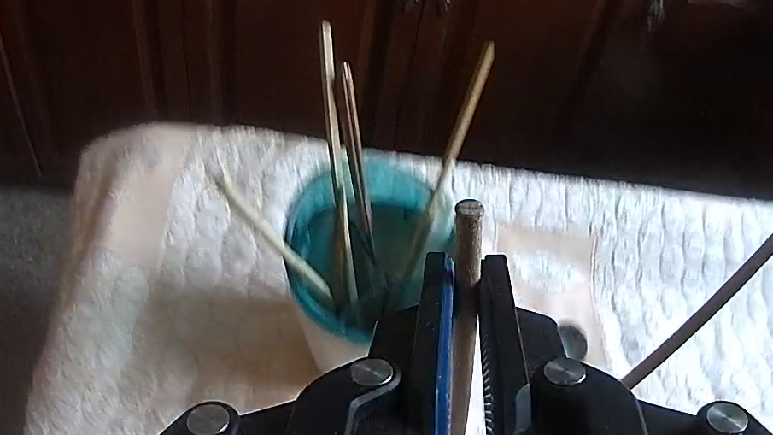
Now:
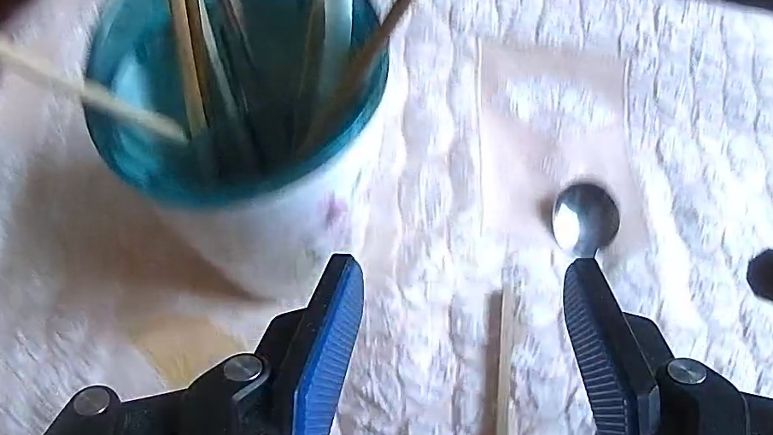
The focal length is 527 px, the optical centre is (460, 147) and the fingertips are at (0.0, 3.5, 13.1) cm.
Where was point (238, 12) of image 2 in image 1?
[369, 214]
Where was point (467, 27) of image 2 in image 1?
[490, 215]
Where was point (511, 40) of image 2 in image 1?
[518, 225]
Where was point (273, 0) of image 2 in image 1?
[386, 207]
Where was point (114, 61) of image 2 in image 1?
[301, 235]
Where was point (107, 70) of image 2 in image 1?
[297, 241]
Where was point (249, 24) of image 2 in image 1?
[374, 223]
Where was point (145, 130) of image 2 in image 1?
[313, 285]
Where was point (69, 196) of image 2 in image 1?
[191, 316]
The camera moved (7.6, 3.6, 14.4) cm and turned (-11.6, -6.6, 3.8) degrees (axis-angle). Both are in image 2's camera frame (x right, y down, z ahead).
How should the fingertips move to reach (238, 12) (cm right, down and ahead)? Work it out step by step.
In image 1: (369, 214)
Lens distortion: too large to triangulate
Estimated depth ≈ 20.8 cm
Right of the camera ≈ -9.6 cm
Down from the camera ≈ -5.8 cm
From the fingertips = (right, down, depth) - fingertips = (-9.6, -5.8, 20.8) - (0.0, 3.5, 13.1) = (-9.6, -9.3, 7.7) cm
Is that point where the fingertips would close? no
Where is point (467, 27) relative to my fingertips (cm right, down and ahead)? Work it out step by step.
In image 1: (490, 215)
Lens distortion: small
With the camera's turn undone = (490, 215) rotated by (11.6, 6.6, -3.8) degrees = (552, 104)
Parallax in x = 552 - 467 = 85 px
Pixels from centre = 552 - 460 = 92 px
Depth = (focal length * move right - pixels from centre * move ahead) / parallax = (527 * 7.6 - 92 * 14.4) / 85 = (4005.2 - 1324.8) / 85 = 2680.4 / 85 = 31.5 cm
Right of the camera = (x - centre x) * depth / focal length = (467 - 460) * 31.5 / 527 = 0.4 cm
Down from the camera = (y - centre y) * depth / focal length = (27 - 147) * 31.5 / 527 = -7.2 cm
From the fingertips = (right, down, depth) - fingertips = (0.4, -7.2, 31.5) - (0.0, 3.5, 13.1) = (0.4, -10.7, 18.4) cm
Is that point where the fingertips would close? no
